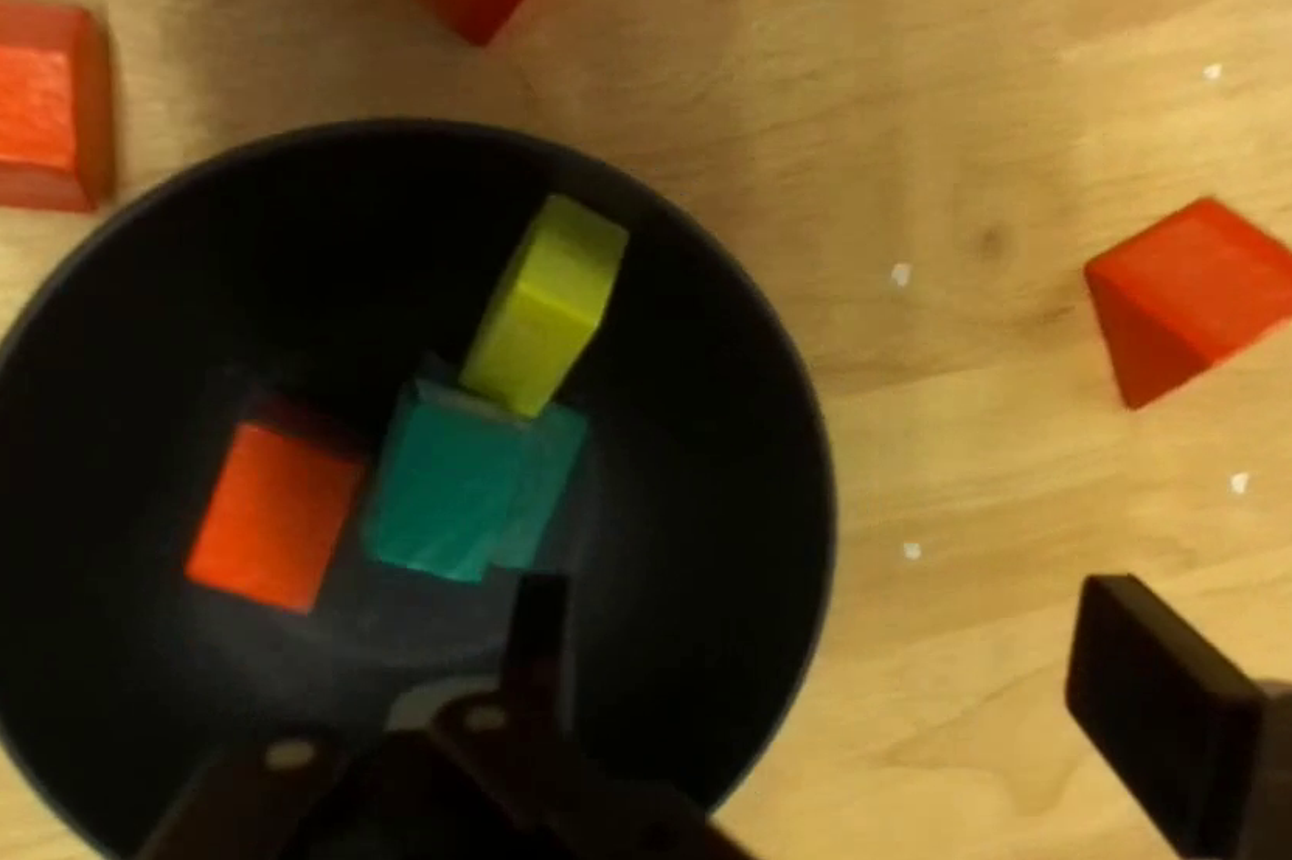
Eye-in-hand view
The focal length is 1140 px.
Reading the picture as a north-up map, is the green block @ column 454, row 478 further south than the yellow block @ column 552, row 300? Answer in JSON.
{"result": "yes"}
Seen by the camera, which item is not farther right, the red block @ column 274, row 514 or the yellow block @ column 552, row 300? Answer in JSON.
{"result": "the red block"}
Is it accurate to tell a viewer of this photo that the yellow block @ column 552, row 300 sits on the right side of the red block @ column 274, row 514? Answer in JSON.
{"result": "yes"}
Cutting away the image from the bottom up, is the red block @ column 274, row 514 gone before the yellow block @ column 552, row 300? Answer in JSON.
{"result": "yes"}
